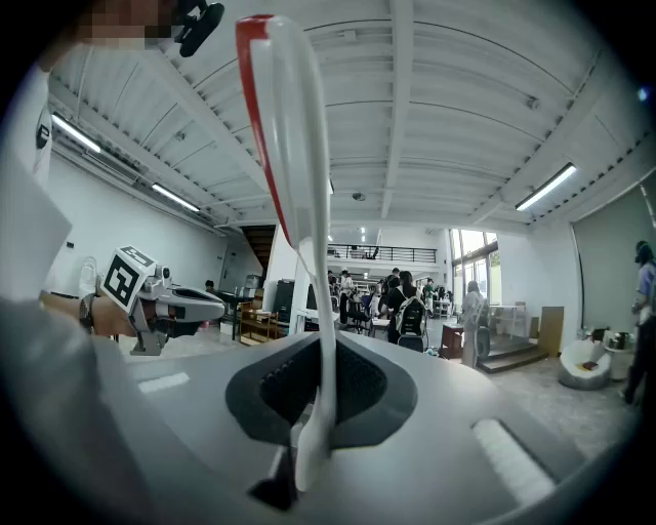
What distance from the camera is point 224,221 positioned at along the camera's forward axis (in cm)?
406.8

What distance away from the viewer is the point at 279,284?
351.8 cm

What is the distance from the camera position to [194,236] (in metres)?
3.97

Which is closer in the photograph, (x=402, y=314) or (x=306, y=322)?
(x=402, y=314)

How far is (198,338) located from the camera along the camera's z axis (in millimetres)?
2270

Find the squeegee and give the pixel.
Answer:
(298,204)

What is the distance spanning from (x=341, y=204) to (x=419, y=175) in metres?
1.53

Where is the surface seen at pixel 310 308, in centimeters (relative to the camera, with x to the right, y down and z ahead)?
(-38.7, 108.1, 327.4)

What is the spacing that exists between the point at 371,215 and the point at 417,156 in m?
1.53

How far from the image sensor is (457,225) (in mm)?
2589

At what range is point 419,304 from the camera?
5.368 ft

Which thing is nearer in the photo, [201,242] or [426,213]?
[426,213]

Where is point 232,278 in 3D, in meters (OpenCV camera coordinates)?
(-3.213, 0.673, 4.728)

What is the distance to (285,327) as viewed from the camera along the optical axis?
10.075 feet

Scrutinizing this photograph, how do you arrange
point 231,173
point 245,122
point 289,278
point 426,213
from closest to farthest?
point 245,122
point 231,173
point 426,213
point 289,278

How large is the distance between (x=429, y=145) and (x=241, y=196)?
11.297 feet

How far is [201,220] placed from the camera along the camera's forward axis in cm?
397.0

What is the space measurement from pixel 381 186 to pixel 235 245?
485.4 centimetres
